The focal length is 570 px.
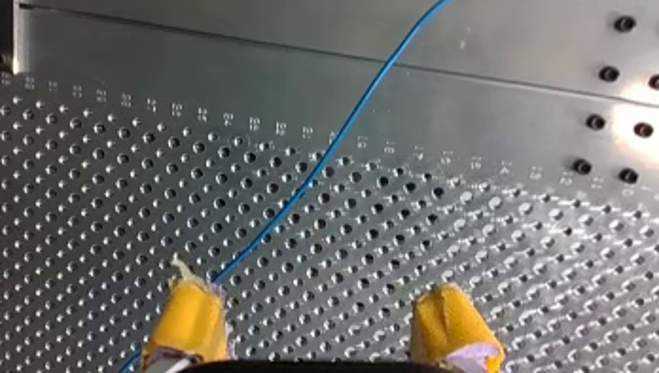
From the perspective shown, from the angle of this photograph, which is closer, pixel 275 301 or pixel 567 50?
pixel 567 50

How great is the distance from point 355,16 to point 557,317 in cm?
25.5

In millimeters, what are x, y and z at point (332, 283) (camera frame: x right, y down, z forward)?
(2, 74, 434)

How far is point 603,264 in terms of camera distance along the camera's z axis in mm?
399

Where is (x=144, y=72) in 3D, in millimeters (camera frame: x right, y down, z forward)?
(-135, -83, 419)

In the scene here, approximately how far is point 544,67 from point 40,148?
1.230 ft

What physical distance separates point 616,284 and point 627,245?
0.096 ft

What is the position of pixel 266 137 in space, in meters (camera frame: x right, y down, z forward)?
(-0.046, -0.036, 0.416)

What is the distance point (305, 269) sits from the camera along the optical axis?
0.435 m

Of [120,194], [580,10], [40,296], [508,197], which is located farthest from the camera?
[40,296]

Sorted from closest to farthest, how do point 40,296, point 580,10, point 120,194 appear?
point 580,10
point 120,194
point 40,296

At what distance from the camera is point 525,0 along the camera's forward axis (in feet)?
1.213

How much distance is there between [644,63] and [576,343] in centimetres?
19.6

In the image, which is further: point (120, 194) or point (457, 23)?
point (120, 194)

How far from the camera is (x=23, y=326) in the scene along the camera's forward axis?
0.489 meters

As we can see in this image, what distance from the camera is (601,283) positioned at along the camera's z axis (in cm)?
40.3

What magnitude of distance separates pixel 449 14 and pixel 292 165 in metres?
0.147

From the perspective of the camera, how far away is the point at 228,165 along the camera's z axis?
1.397 ft

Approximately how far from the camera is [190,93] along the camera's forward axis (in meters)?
0.418

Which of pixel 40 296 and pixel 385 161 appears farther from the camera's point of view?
pixel 40 296

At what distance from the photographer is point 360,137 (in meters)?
0.405

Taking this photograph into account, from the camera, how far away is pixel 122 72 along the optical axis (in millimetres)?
422

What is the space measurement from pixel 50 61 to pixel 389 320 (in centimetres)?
32.2
